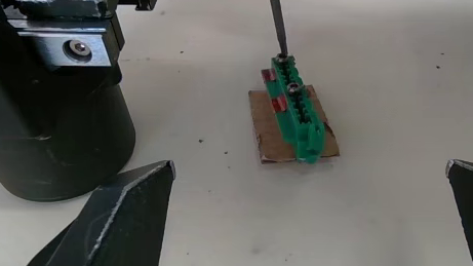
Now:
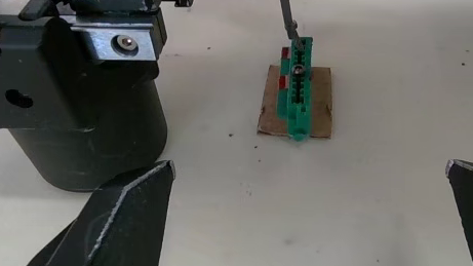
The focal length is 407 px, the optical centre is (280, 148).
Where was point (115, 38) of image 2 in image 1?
[67, 43]
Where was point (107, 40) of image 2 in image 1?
[58, 45]
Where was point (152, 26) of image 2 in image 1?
[105, 31]
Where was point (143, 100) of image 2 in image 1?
[105, 106]
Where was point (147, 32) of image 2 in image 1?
[99, 37]
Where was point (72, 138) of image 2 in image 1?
[29, 146]
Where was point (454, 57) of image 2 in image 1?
[429, 60]
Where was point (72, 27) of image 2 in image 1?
[20, 32]
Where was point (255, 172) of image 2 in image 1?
[225, 178]
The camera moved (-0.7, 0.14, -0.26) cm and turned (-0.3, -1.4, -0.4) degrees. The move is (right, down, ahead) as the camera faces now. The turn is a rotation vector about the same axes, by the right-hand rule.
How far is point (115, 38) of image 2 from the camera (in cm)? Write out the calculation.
Same point in image 1: (67, 43)
Lens distortion: small
Corrected for the turn = (67, 43) rotated by (0.3, 1.4, 0.4) degrees = (80, 41)
Disparity in x = 80 - 115 = -35 px
Pixels from centre = 80 - 280 = -200 px
Depth = (focal length · move right - pixels from centre · move ahead) / disparity = (407 · (-0.7) - (-200) · (-0.26)) / (-35) = (-284.9 - 52) / (-35) = -336.9 / (-35) = 9.6 cm
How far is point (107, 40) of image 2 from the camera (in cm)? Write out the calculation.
Same point in image 1: (58, 45)
Lens distortion: small
Corrected for the turn = (58, 45) rotated by (0.3, 1.4, 0.4) degrees = (71, 43)
Disparity in x = 71 - 107 = -36 px
Pixels from centre = 71 - 280 = -209 px
Depth = (focal length · move right - pixels from centre · move ahead) / disparity = (407 · (-0.7) - (-209) · (-0.26)) / (-36) = (-284.9 - 54.34) / (-36) = -339.24 / (-36) = 9.4 cm
